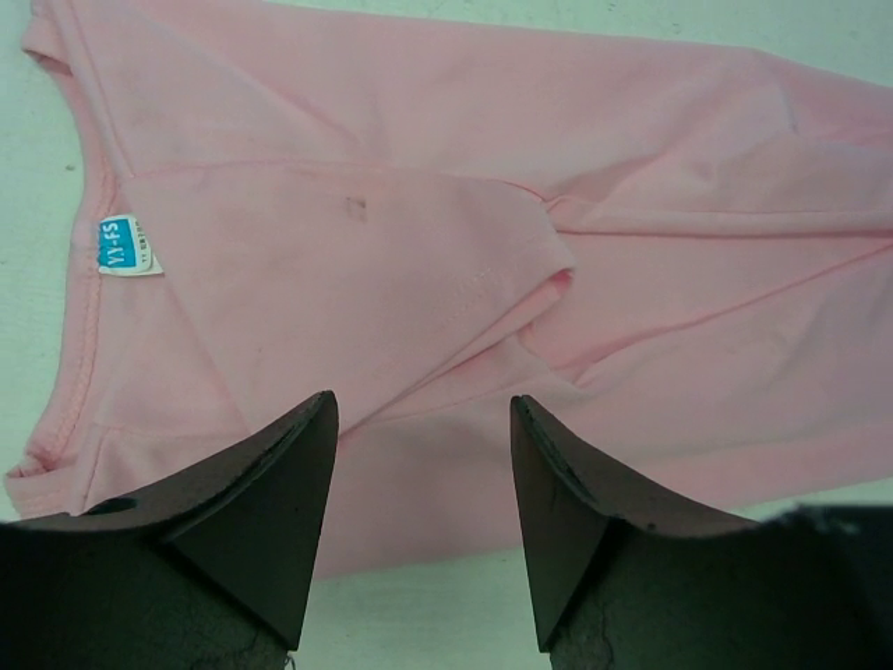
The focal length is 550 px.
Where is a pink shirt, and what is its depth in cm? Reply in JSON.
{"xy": [420, 183], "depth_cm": 25.6}
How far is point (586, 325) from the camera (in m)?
0.27
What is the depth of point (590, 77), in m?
0.28
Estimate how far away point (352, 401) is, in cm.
23.9
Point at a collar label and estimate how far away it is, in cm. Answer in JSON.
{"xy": [123, 247], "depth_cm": 22.8}
